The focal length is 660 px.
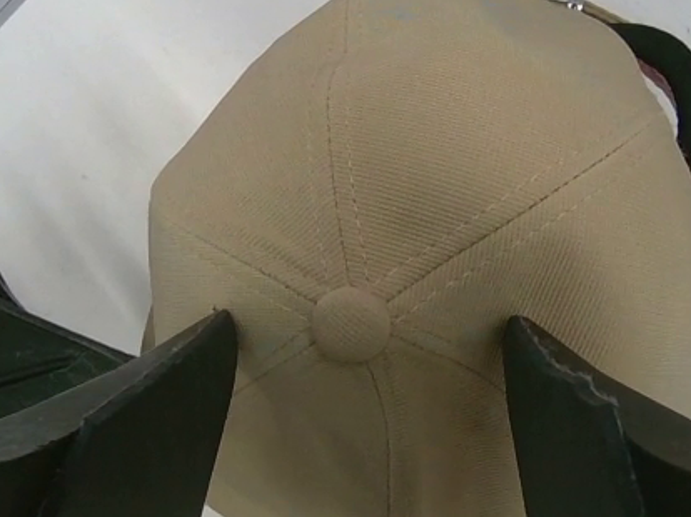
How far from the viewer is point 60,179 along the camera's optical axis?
1.693 feet

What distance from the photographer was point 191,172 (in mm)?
159

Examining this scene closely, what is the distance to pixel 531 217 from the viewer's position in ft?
0.431

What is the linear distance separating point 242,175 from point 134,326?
36.4 cm

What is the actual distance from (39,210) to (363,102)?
17.64 inches

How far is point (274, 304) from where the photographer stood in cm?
14.1

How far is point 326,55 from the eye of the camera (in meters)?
0.155

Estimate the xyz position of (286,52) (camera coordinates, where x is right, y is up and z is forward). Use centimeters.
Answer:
(-1.5, 5.2, 16.5)

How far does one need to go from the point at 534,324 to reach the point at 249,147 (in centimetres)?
7.4

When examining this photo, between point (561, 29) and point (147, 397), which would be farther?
point (561, 29)

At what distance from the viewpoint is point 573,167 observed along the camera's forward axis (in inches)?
5.26

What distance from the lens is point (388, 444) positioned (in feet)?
0.478

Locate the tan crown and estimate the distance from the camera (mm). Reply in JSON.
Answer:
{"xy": [429, 180], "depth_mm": 134}

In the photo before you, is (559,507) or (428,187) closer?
(559,507)

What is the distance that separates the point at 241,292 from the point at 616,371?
0.084m

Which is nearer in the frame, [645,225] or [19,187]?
[645,225]

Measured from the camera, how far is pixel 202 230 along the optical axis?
0.487 feet

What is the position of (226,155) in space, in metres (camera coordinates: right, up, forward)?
(-0.027, 0.024, 0.154)
